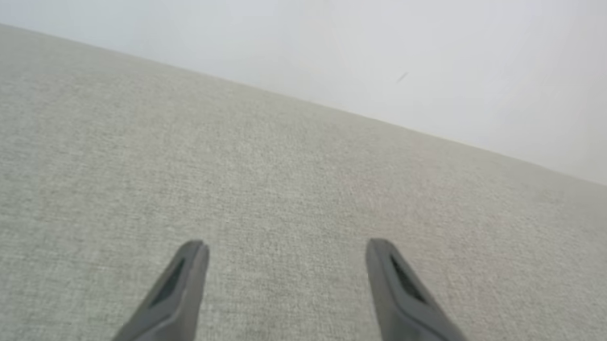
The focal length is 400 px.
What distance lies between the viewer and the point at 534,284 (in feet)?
0.776

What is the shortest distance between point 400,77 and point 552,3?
227 mm

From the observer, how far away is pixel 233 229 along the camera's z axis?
0.617 ft

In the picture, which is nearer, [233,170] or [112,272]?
[112,272]

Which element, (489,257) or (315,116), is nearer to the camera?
(489,257)

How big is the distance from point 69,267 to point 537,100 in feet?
2.330

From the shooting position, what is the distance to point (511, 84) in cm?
63.6

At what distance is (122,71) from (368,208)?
21.5 centimetres

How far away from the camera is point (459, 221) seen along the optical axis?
263 mm

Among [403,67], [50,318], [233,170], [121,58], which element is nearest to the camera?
[50,318]

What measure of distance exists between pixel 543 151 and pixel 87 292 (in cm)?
77.6

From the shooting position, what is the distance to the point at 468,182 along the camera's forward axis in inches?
12.63

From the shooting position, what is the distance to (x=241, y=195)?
21.0cm

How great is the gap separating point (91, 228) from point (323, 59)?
460 mm

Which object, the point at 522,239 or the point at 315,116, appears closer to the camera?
the point at 522,239

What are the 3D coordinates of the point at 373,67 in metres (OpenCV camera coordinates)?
(0.098, -0.148, 0.585)

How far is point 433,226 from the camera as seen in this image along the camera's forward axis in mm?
247

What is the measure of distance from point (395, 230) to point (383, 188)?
4.1 cm

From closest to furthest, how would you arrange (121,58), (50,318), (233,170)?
(50,318)
(233,170)
(121,58)

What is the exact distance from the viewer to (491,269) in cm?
23.2

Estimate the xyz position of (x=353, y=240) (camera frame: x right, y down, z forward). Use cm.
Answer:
(2.6, 3.7, 21.0)

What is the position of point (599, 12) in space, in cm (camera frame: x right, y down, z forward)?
(42.3, -22.7, 58.9)

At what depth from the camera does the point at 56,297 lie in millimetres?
134
